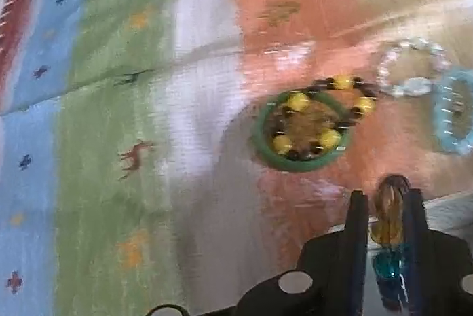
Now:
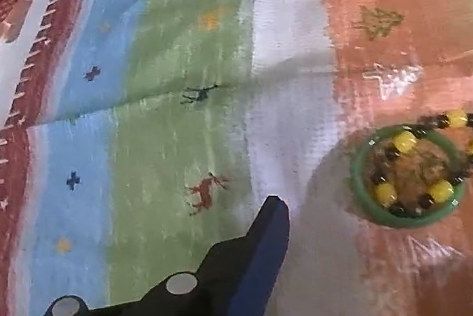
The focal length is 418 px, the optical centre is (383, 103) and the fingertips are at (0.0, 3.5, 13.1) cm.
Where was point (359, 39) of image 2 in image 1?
[262, 25]
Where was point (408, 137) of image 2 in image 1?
[301, 98]
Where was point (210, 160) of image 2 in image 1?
[139, 129]
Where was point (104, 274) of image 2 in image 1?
[51, 239]
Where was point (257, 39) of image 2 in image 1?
[178, 31]
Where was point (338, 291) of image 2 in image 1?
[242, 226]
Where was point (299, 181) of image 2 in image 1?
[212, 140]
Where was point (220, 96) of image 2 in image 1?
[146, 77]
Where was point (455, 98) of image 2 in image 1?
[343, 65]
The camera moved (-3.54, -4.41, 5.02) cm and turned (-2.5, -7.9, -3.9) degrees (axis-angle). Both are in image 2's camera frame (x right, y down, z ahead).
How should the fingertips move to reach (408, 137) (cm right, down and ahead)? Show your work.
Match in image 1: (301, 98)
Lens distortion: small
With the camera's turn undone = (301, 98) rotated by (2.5, 7.9, 3.9) degrees = (361, 76)
Shift in y = 76 - 137 = -61 px
Pixels from centre = 76 - 103 = -27 px
Depth = (focal length * move down - pixels from centre * move ahead) / shift = (418 * (-4.41) - (-27) * 5.02) / (-61) = (-1843.38 - (-135.54)) / (-61) = -1707.84 / (-61) = 28.0 cm
Right of the camera = (x - centre x) * depth / focal length = (408 - 383) * 28.0 / 418 = 1.7 cm
Down from the camera = (y - centre y) * depth / focal length = (137 - 103) * 28.0 / 418 = 2.3 cm
From the fingertips = (right, down, depth) - fingertips = (1.7, 2.3, 28.0) - (0.0, 3.5, 13.1) = (1.7, -1.2, 14.9) cm
Would the fingertips close on that exact spot? no
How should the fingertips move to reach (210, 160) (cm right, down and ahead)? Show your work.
Match in image 1: (139, 129)
Lens distortion: noticeable, but triangulation still works here
With the camera's turn undone = (139, 129) rotated by (2.5, 7.9, 3.9) degrees = (211, 96)
Shift in y = 96 - 160 = -64 px
Pixels from centre = 96 - 103 = -7 px
Depth = (focal length * move down - pixels from centre * move ahead) / shift = (418 * (-4.41) - (-7) * 5.02) / (-64) = (-1843.38 - (-35.14)) / (-64) = -1808.24 / (-64) = 28.3 cm
Right of the camera ≈ -12.6 cm
Down from the camera ≈ 4.1 cm
From the fingertips = (right, down, depth) - fingertips = (-12.6, 4.1, 28.3) - (0.0, 3.5, 13.1) = (-12.6, 0.6, 15.2) cm
Would the fingertips close on that exact spot? no
